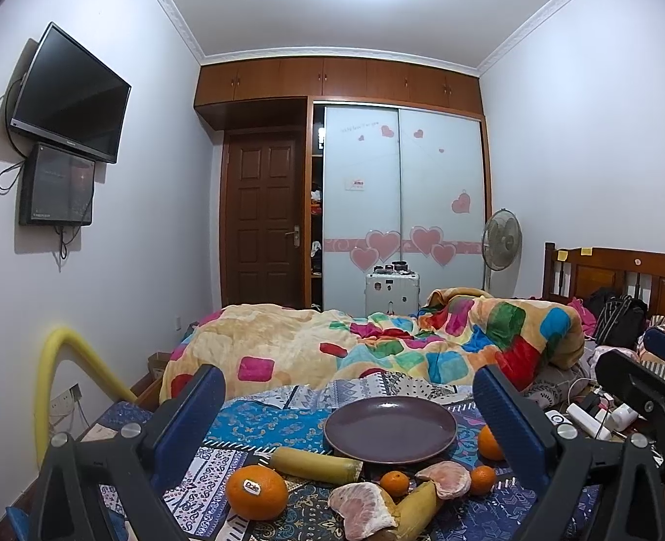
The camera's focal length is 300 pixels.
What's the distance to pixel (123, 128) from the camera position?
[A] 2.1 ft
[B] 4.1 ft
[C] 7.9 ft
B
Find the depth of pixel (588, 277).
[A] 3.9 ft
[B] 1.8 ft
A
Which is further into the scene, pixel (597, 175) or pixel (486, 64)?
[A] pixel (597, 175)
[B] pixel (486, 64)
B
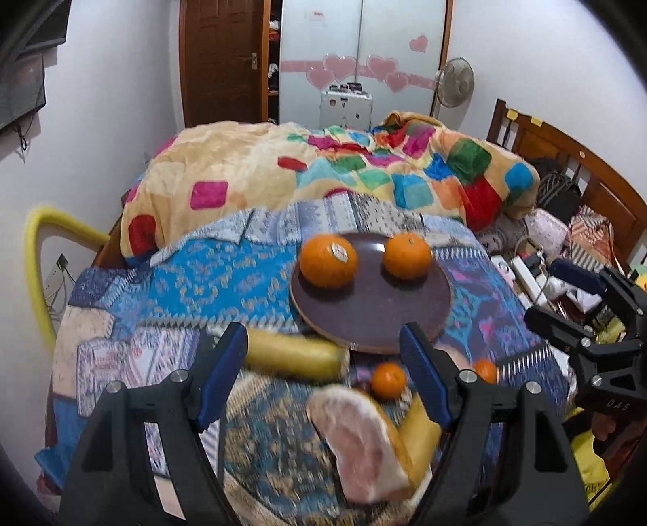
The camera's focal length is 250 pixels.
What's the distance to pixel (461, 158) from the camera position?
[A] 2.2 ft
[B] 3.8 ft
A
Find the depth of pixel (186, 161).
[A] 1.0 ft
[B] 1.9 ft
B
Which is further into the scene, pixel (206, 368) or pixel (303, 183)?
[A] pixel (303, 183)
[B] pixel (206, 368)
A
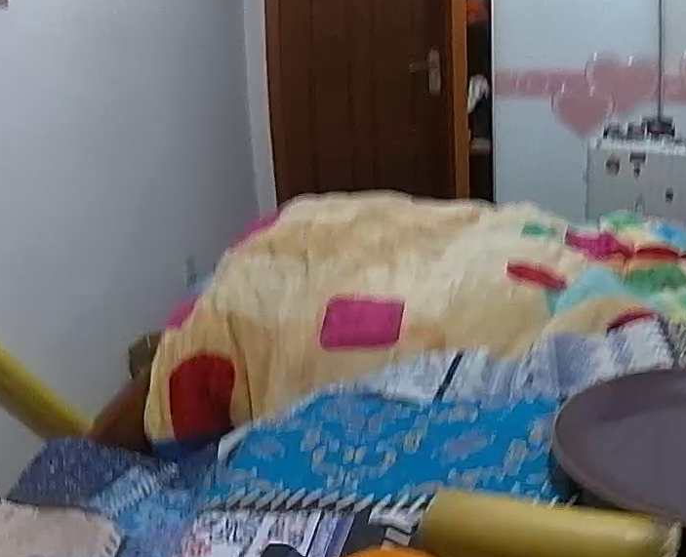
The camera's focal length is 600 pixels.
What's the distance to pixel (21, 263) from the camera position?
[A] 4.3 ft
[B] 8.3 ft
A
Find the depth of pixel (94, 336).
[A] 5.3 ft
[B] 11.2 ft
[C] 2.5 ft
A
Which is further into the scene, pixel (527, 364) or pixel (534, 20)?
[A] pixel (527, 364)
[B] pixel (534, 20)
B
